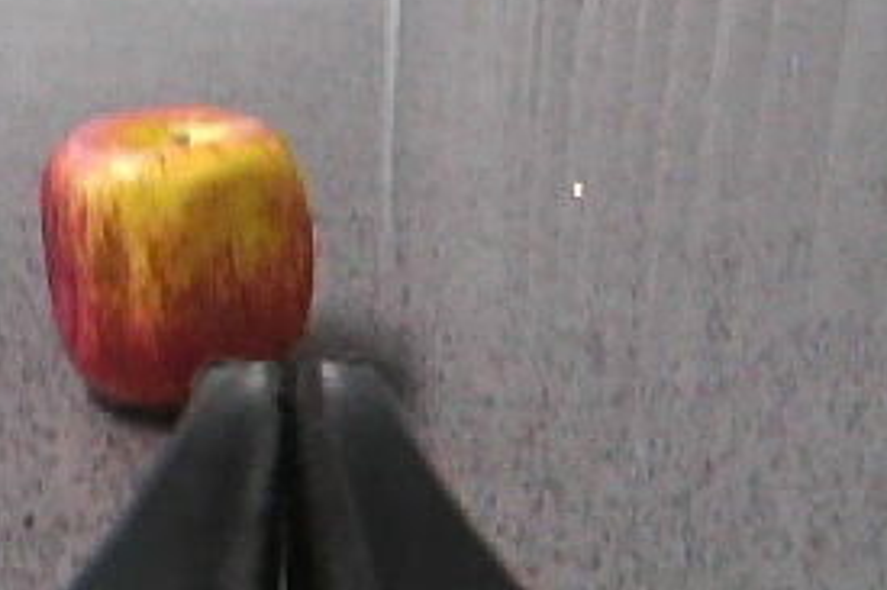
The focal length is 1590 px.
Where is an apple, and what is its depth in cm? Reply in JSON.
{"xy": [179, 256], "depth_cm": 36.8}
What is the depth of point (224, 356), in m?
0.37
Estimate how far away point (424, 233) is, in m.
0.46
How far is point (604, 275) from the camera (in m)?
0.44
